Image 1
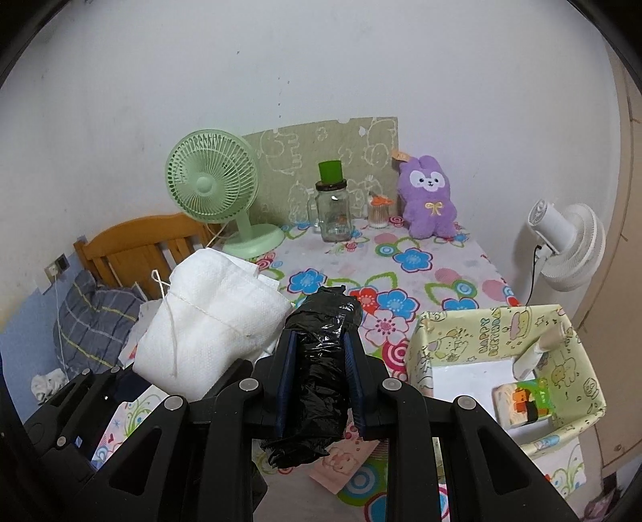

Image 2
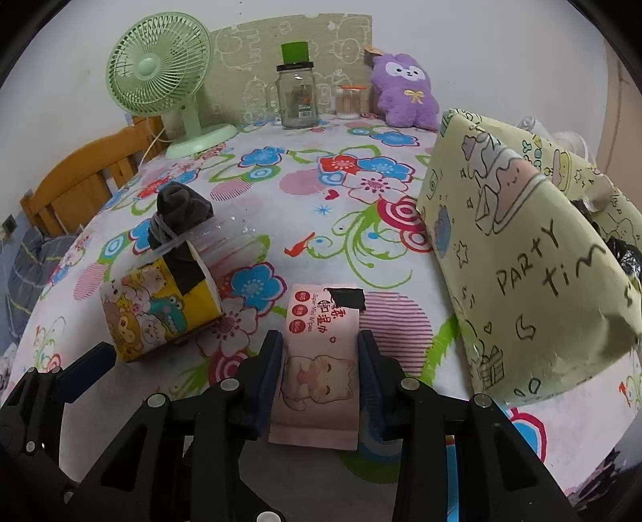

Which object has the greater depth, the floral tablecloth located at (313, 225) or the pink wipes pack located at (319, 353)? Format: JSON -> {"value": "floral tablecloth"}
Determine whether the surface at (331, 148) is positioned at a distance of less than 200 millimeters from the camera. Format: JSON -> {"value": false}
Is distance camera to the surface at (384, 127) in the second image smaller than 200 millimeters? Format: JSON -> {"value": false}
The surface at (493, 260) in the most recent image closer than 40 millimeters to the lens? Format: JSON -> {"value": false}
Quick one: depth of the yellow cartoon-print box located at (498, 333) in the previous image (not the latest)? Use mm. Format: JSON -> {"value_mm": 222}
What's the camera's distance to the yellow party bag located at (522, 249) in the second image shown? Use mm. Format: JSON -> {"value_mm": 66}
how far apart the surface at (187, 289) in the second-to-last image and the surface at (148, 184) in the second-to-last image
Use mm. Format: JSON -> {"value_mm": 832}
